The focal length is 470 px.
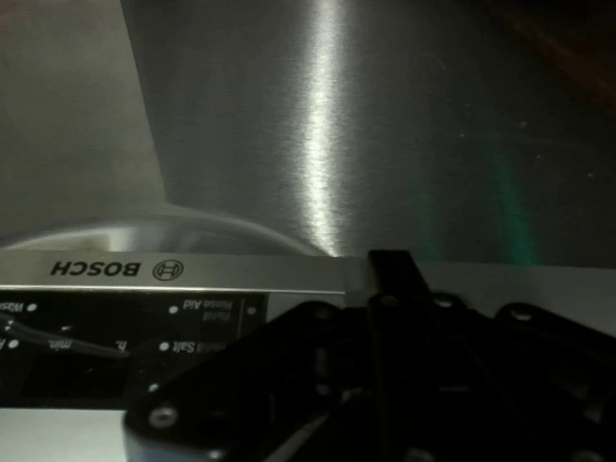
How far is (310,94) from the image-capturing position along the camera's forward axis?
0.366 m

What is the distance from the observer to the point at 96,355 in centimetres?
15.5

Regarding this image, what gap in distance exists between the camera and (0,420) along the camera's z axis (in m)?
0.140

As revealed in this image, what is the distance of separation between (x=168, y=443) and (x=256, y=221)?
0.163 meters

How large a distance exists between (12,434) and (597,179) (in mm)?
300

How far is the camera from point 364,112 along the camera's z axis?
341 millimetres

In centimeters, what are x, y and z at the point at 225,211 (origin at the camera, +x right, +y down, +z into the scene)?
(-4.2, -1.0, 24.2)

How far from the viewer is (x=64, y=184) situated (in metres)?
0.261

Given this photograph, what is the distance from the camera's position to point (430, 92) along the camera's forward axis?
1.224ft

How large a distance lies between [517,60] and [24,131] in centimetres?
41.1

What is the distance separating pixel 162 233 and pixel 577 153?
0.254 metres

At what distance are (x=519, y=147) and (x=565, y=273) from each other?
0.438 ft

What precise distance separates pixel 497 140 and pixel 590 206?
7.9cm

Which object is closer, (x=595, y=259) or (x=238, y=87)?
(x=595, y=259)

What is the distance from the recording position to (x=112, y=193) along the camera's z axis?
0.834 feet

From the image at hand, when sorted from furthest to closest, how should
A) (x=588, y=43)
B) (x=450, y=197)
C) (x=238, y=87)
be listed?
(x=588, y=43) > (x=238, y=87) > (x=450, y=197)

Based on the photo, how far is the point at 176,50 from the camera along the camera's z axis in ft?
1.480

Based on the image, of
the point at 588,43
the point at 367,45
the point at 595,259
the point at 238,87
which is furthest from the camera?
the point at 588,43

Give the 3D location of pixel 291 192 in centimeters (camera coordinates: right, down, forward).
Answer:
(-0.9, -2.1, 25.7)

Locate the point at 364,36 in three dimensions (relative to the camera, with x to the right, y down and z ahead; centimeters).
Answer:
(5.8, -20.2, 49.0)

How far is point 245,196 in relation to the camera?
0.833 ft

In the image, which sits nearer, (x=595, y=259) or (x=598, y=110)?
(x=595, y=259)

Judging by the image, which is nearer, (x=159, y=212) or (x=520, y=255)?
(x=520, y=255)
